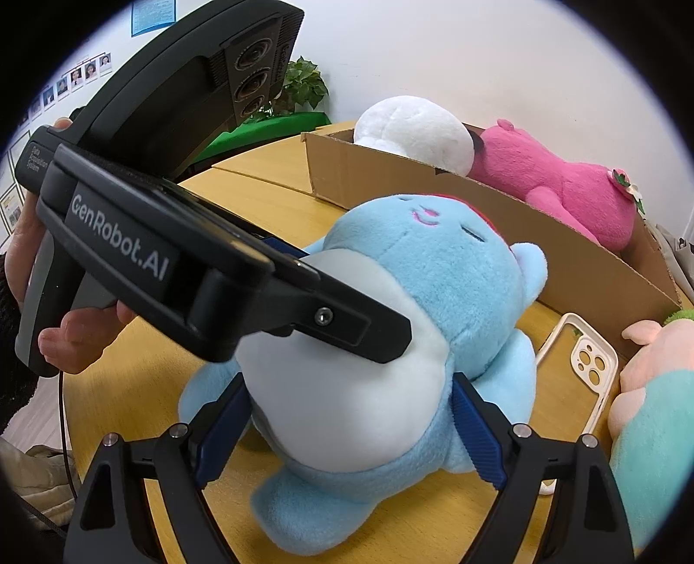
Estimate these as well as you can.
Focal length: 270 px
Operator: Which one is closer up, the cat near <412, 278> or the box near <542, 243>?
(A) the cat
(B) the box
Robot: (A) the cat
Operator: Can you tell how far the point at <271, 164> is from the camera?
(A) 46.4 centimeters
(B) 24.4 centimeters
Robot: (A) 46.4 centimeters
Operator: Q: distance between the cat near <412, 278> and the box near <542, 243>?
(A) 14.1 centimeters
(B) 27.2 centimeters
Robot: (A) 14.1 centimeters
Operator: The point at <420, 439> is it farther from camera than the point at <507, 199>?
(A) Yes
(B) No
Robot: (B) No
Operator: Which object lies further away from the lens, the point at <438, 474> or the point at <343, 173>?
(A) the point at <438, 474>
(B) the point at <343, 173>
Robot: (B) the point at <343, 173>
